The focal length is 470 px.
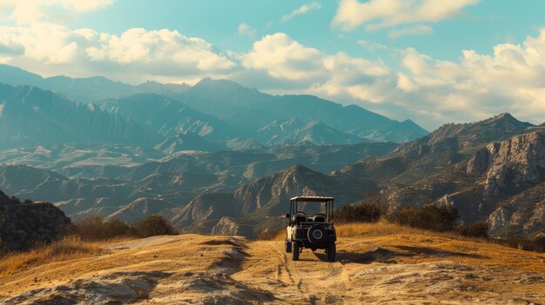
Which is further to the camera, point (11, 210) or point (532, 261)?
point (11, 210)

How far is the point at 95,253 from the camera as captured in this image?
83.4ft

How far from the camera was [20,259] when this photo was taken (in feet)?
78.4

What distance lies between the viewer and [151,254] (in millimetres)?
23188

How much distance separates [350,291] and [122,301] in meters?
7.40

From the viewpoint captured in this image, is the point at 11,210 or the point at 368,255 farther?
the point at 11,210

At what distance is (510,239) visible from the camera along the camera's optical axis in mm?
49750

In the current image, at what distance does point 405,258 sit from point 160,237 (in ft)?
65.0

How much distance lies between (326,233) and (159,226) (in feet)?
92.7

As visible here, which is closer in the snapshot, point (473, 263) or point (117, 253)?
point (473, 263)

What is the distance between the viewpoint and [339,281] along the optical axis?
57.5 feet

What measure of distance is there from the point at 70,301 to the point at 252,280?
7.21m

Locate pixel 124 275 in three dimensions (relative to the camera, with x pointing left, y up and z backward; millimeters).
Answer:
(5031, -4185, -16125)

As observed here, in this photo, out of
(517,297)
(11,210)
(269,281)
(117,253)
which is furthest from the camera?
(11,210)

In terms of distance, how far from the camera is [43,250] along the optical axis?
2545 centimetres

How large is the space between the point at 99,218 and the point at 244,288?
34618 mm

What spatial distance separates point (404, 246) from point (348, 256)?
3.62 m

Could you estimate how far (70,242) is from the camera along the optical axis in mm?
28062

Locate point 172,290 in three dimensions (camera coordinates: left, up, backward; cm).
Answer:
(303, -421, -1437)

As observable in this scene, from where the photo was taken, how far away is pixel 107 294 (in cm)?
1338

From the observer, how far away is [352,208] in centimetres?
4984

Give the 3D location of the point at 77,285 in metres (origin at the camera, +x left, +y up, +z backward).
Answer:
(5.64, -3.86, -13.71)

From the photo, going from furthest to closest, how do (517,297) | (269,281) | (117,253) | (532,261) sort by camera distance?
(117,253) → (532,261) → (269,281) → (517,297)
